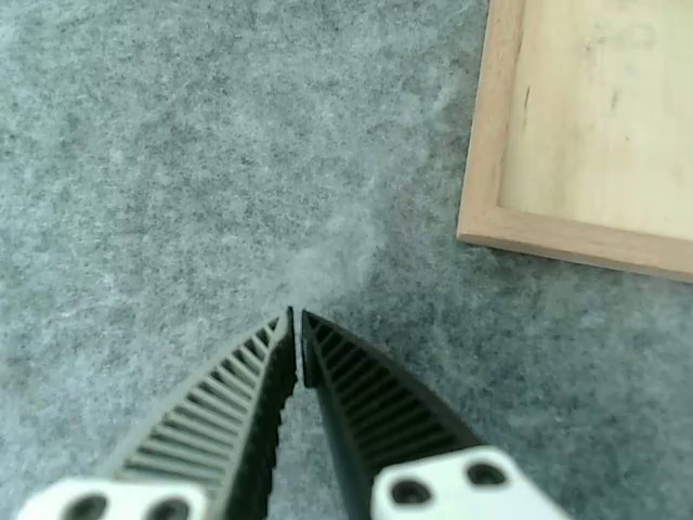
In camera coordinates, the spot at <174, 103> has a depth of 6.8 in.
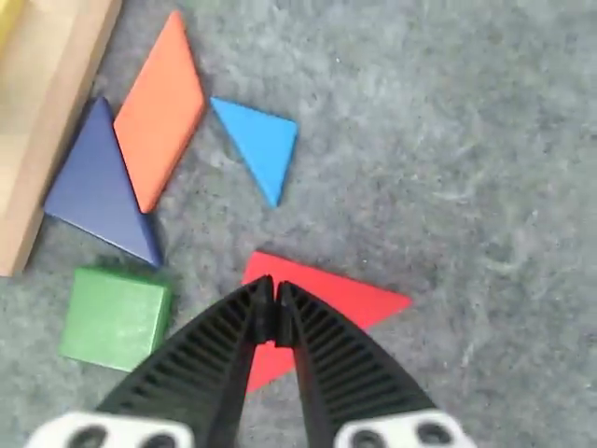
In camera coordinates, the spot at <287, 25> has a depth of 6.6 in.
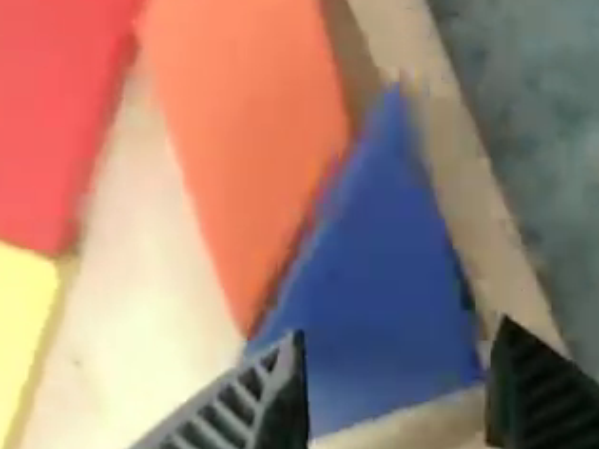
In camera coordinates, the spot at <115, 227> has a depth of 5.3 in.
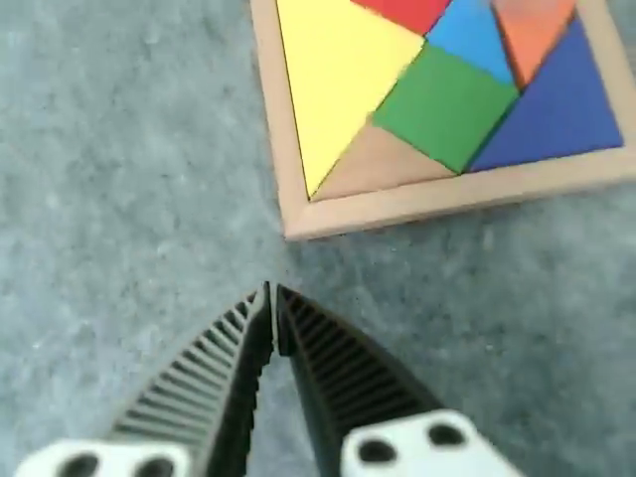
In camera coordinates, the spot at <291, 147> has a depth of 6.1 in.
